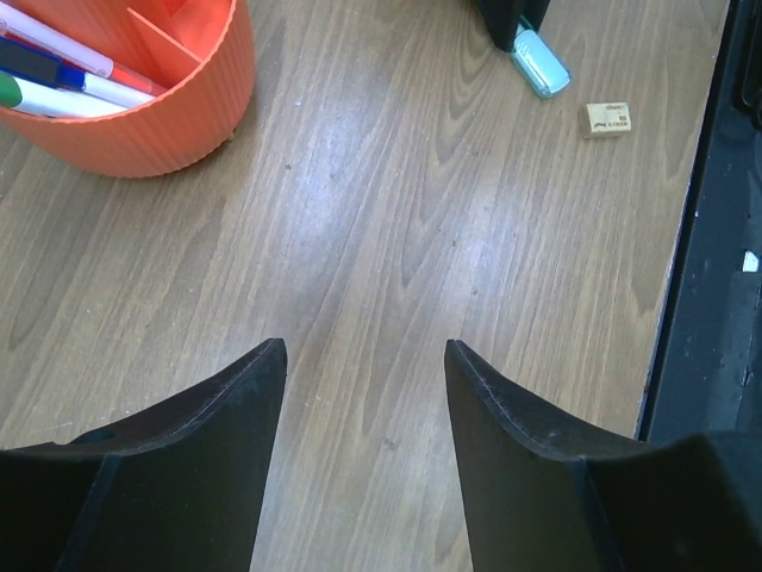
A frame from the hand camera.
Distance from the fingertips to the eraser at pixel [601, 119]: 29 cm.
